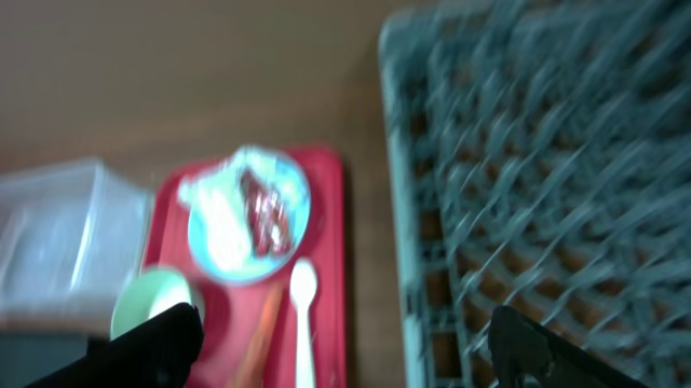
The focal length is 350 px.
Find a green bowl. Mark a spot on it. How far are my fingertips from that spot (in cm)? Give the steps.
Where the fingertips would meet: at (341, 321), depth ≈ 9.5 cm
Green bowl: at (159, 289), depth ≈ 46.8 cm
Forward = object depth - fingertip depth = 46.8 - 9.5 = 37.3 cm
Right of the fingertips ≈ -24.5 cm
Down from the fingertips ≈ 9.5 cm
Total distance = √(forward² + right² + down²) = √(37.3² + (-24.5)² + 9.5²) = 45.6 cm
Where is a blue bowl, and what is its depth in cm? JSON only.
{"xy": [260, 267], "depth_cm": 45.6}
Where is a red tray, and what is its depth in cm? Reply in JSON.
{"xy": [233, 303], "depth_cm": 45.8}
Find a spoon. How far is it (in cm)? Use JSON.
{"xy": [303, 278], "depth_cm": 43.4}
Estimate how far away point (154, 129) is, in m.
0.624
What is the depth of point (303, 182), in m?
0.475
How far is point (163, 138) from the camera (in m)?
0.610
